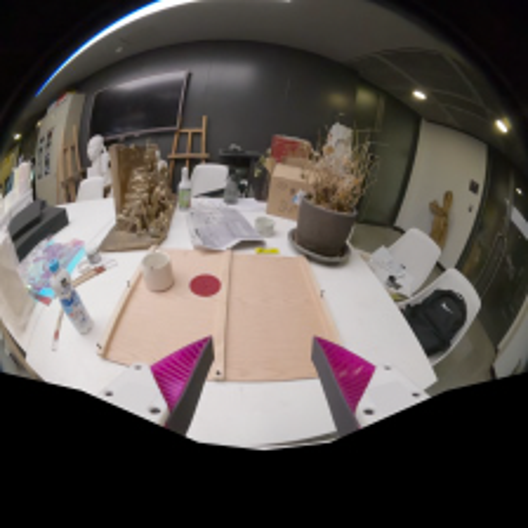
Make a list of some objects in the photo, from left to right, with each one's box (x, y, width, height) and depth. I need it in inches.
brown relief sculpture: [101, 144, 73, 108], 25.4 in
wooden board: [104, 250, 235, 132], 20.4 in
white ceramic cup: [141, 252, 33, 40], 18.7 in
newspaper: [186, 207, 78, 43], 33.5 in
red circle: [189, 276, 33, 21], 22.3 in
white chair: [191, 163, 38, 35], 69.3 in
white ceramic cup: [255, 217, 21, 19], 35.4 in
cardboard box: [266, 163, 45, 56], 38.0 in
gray plant pot: [295, 198, 63, 59], 28.1 in
white chair: [389, 229, 52, 66], 48.9 in

